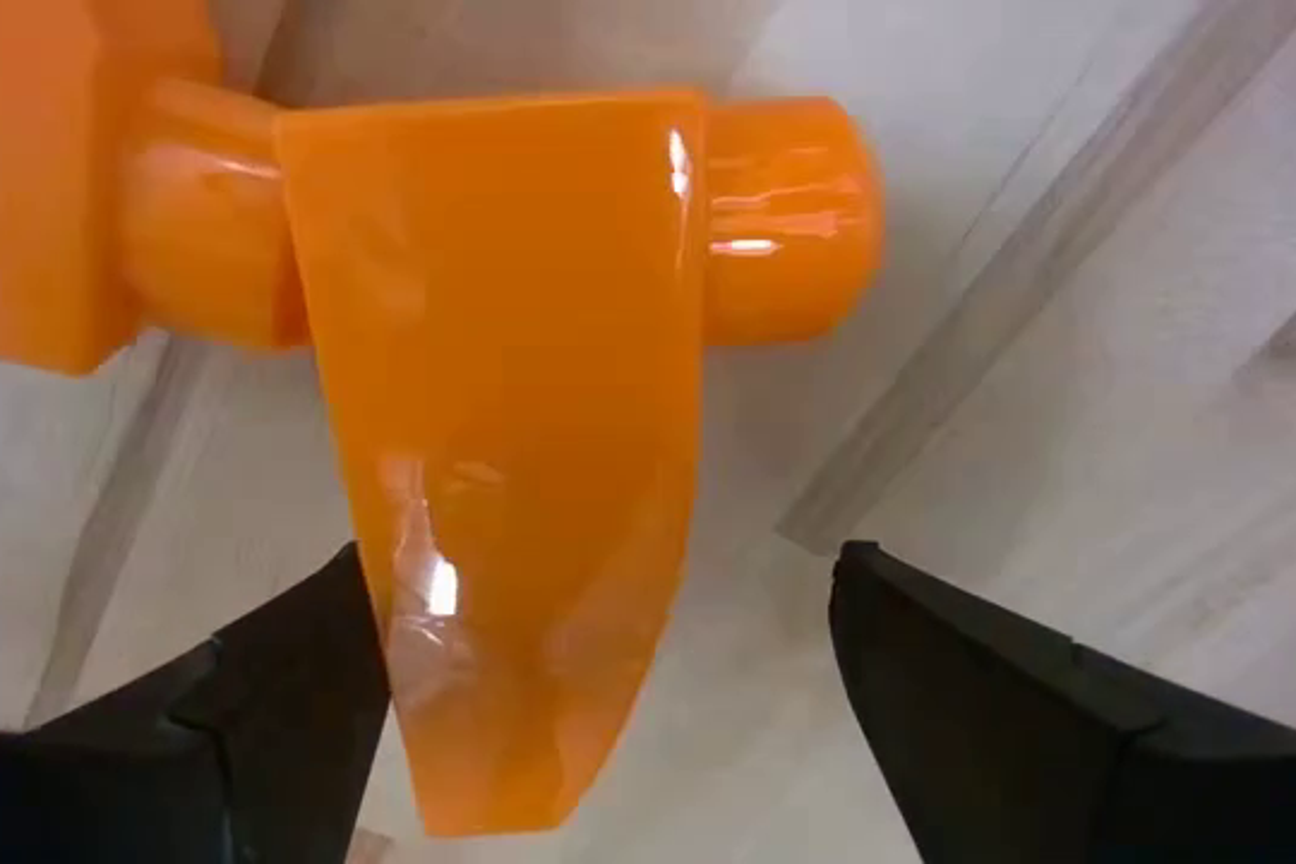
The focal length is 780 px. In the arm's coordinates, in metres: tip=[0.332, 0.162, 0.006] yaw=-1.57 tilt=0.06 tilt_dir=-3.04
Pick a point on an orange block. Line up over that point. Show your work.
Orange block: at (493, 433)
Spot straight below the gripper: (618, 574)
Offset right in the image ≈ -0.016 m
Offset up in the image ≈ 0.033 m
Image right, in the arm's axes = (cos(yaw), sin(yaw)) = (cos(-1.57), sin(-1.57)) = (0.001, -1.000)
Image up, in the arm's axes = (-sin(yaw), cos(yaw)) = (1.000, 0.001)
Move = offset right × image right + offset up × image up = -0.016 × (0.001, -1.000) + 0.033 × (1.000, 0.001) = (0.033, 0.016) m
Target = tip + move = (0.332, 0.162) + (0.033, 0.016) = (0.365, 0.178) m
Length of the move = √(0.033² + 0.016²) = 0.037 m
Lined up before the move (within 0.02 m)? 0.037 ≥ 0.02, so no
